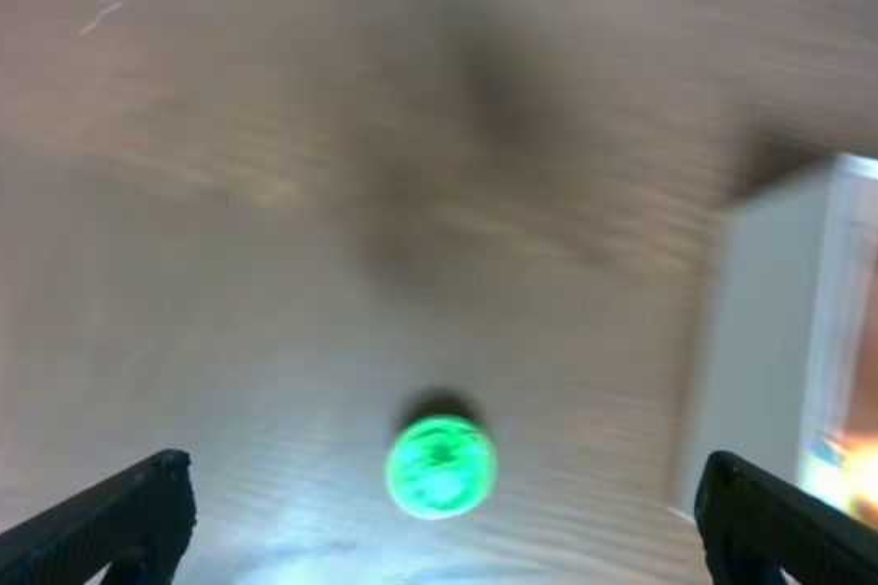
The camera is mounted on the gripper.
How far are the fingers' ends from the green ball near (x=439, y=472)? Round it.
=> 19 cm.
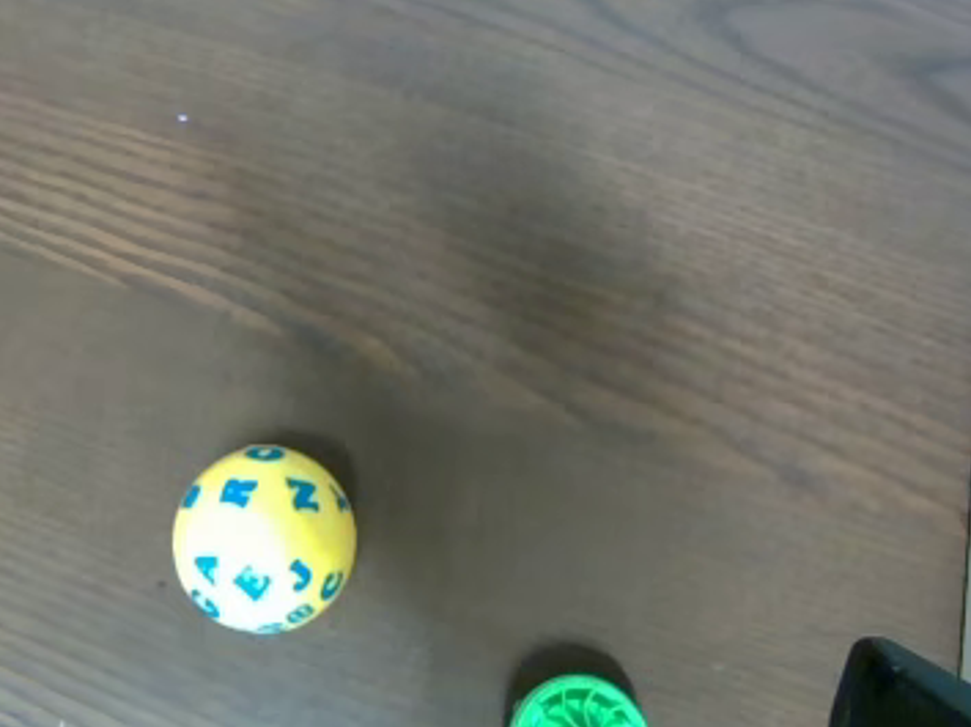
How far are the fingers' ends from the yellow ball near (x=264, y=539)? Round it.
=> 21 cm.
